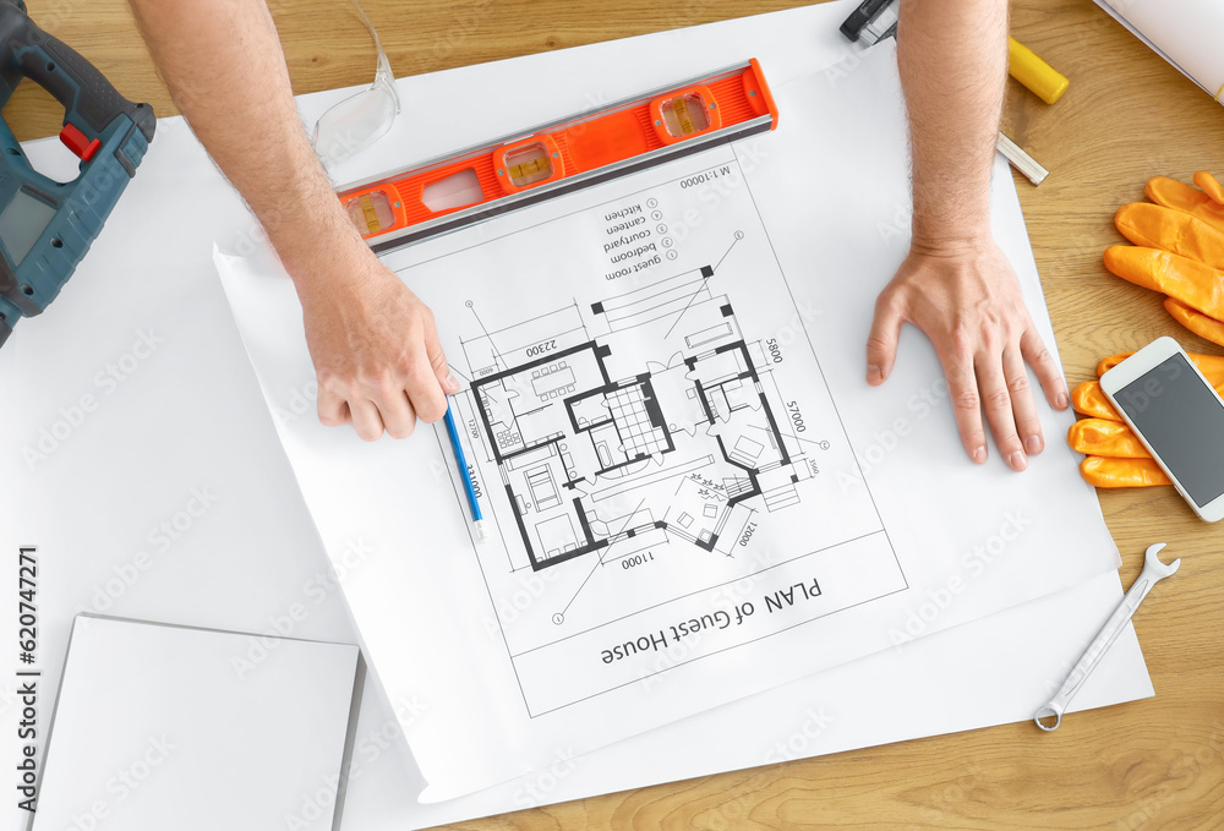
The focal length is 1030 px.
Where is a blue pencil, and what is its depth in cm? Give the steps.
Pixel: (465, 476)
Opposite edges: (447, 402), (484, 539)
Span in the image = √((484 - 447)² + (539 - 402)²) = 142 px
Real span ≈ 11.4 cm
Distance = focal length × real span / span in the image = 1030 × 11.4 / 142 = 82.7 cm
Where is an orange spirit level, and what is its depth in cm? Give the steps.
Pixel: (559, 158)
Opposite edges: (354, 220), (769, 92)
Span in the image = √((769 - 354)² + (220 - 92)²) = 434 px
Real span ≈ 37.2 cm
Distance = focal length × real span / span in the image = 1030 × 37.2 / 434 = 88.3 cm
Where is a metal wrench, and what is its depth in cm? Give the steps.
Pixel: (1107, 635)
Opposite edges: (1041, 726), (1163, 545)
Span in the image = √((1163 - 1041)² + (726 - 545)²) = 218 px
Real span ≈ 17.8 cm
Distance = focal length × real span / span in the image = 1030 × 17.8 / 218 = 84.1 cm
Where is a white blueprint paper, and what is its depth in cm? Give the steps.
Pixel: (671, 448)
Opposite edges: (353, 589), (1044, 313)
Span in the image = √((1044 - 353)² + (589 - 313)²) = 744 px
Real span ≈ 61.1 cm
Distance = focal length × real span / span in the image = 1030 × 61.1 / 744 = 84.6 cm
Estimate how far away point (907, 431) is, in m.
0.86
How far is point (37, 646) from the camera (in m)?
0.84
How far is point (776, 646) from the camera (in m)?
0.82
